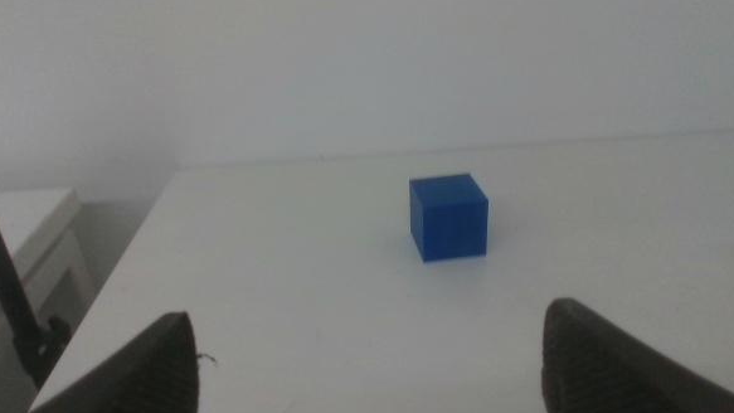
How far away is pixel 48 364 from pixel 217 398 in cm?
21.7

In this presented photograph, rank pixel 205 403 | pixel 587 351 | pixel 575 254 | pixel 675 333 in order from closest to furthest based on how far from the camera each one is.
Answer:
pixel 587 351 → pixel 205 403 → pixel 675 333 → pixel 575 254

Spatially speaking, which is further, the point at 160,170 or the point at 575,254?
the point at 160,170

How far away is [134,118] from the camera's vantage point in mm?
633

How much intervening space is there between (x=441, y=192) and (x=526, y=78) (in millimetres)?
243

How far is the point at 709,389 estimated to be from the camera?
8.1cm

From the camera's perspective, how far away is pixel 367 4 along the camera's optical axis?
576mm

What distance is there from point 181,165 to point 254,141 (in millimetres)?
92

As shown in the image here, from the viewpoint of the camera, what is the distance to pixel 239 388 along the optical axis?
0.34m

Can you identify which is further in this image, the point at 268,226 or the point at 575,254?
the point at 268,226

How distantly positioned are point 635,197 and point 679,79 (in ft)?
0.59

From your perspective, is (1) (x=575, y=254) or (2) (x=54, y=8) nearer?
(1) (x=575, y=254)

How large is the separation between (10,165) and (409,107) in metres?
0.47

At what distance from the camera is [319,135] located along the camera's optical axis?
643 mm

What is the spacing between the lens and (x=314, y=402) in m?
0.33

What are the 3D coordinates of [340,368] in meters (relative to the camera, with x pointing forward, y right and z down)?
(0.354, -0.016, 0.101)

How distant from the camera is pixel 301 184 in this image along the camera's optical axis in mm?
599

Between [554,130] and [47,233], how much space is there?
0.55 m

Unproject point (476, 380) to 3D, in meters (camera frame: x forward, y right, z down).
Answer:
(0.337, 0.064, 0.103)

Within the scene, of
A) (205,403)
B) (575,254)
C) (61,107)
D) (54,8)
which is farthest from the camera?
(61,107)

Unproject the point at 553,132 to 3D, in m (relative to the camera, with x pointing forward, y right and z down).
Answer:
(0.643, 0.209, -0.083)

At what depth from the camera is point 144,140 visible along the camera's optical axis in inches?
25.40

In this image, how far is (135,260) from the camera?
0.49 metres
